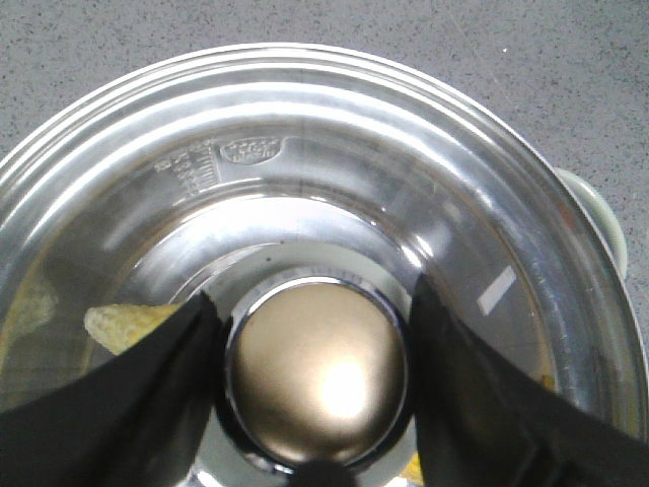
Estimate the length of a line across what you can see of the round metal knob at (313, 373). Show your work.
True size ≈ 3.8 cm
Edge pixels: (227, 373), (407, 373)
Apparent size = 407 − 227 = 180 px
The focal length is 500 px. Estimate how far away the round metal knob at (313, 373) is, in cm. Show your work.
Distance from the camera = focal length × true size ÷ apparent size = 500 × 3.8 ÷ 180 = 10.6 cm
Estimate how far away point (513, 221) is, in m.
0.202
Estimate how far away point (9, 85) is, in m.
0.329
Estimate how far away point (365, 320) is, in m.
0.109
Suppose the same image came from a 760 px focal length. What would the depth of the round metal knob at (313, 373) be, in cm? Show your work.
Distance from the camera = focal length × true size ÷ apparent size = 760 × 3.8 ÷ 180 = 16.0 cm
